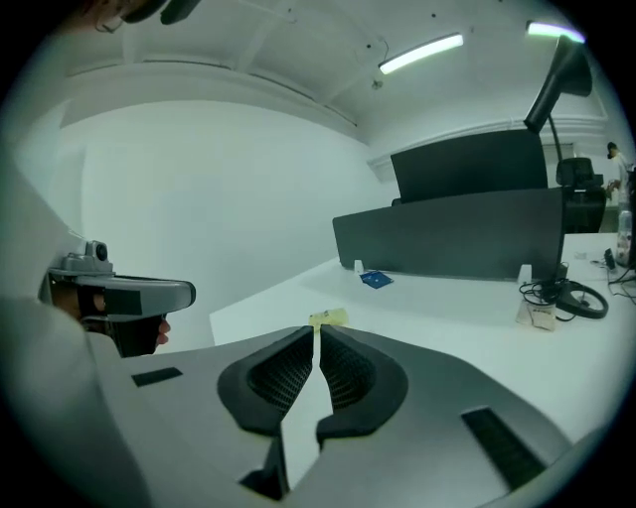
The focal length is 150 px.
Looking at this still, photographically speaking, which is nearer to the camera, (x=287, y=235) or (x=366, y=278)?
(x=366, y=278)

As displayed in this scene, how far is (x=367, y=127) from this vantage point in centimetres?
275.2

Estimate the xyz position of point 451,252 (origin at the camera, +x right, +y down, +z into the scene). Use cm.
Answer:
(39.9, 0.9, 35.9)

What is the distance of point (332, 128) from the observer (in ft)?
7.021

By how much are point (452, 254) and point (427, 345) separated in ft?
0.976

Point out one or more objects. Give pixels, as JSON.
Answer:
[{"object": "dark partition", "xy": [467, 233]}]

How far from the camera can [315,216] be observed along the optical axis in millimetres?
1740

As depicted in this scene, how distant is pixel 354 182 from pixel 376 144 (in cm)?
140.9

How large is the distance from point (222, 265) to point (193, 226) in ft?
1.235

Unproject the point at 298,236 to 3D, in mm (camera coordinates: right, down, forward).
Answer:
(-202, -136, 1568)

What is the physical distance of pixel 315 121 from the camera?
6.183 feet

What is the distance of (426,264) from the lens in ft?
1.400

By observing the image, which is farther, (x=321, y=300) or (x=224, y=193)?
(x=224, y=193)

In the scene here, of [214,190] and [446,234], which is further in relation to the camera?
[214,190]

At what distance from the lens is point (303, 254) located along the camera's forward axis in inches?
62.83

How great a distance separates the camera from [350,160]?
7.700ft

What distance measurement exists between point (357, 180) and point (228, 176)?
203.8cm

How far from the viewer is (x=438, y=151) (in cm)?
39.6
